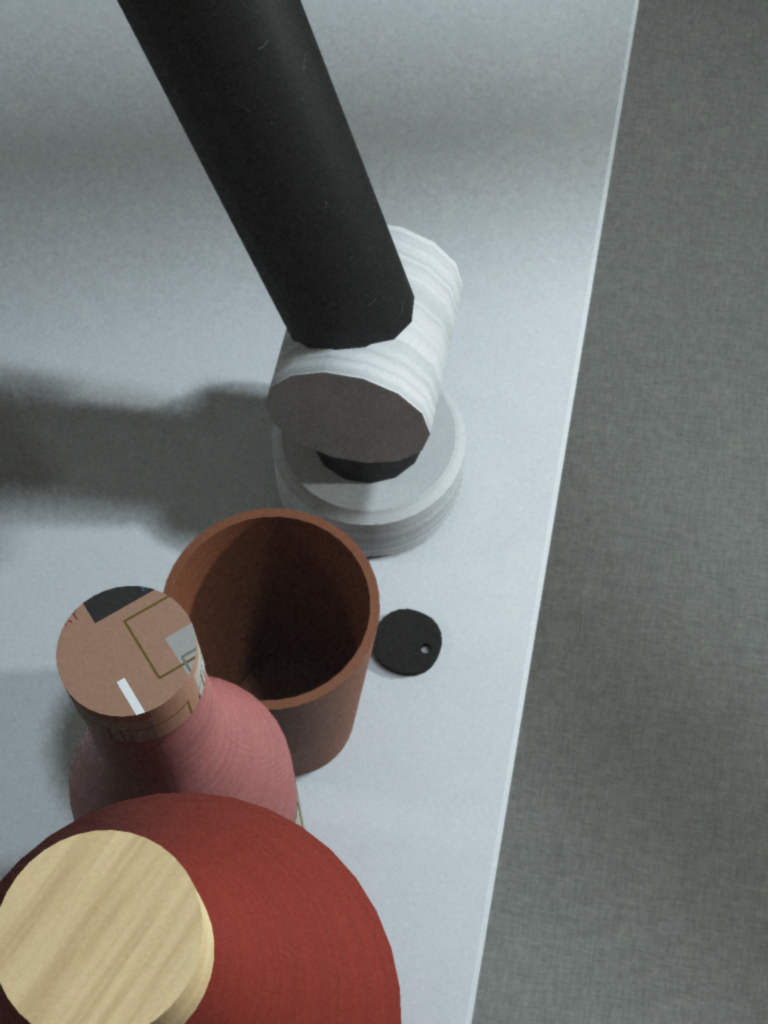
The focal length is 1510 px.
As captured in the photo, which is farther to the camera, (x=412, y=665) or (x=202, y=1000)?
(x=412, y=665)

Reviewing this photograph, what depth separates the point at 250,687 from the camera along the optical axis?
0.559 metres

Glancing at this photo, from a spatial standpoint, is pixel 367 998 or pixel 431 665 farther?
pixel 431 665

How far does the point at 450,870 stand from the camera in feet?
1.744

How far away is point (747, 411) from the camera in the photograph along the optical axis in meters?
1.509

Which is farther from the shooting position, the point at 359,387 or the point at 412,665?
the point at 412,665

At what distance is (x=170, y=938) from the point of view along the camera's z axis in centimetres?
21.6

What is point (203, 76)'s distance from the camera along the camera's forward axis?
0.383m

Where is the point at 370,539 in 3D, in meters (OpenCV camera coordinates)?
(-0.005, 0.010, 0.570)

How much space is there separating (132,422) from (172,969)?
0.420 m

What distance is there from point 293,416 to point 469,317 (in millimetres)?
153

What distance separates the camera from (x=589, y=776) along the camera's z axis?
1339mm

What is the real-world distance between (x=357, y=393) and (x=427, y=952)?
0.636 ft

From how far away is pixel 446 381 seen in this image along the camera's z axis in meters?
0.624

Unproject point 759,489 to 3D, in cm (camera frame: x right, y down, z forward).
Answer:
(36.6, -2.2, 146.9)

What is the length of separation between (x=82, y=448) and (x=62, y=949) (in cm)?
41.1

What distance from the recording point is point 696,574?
1428mm

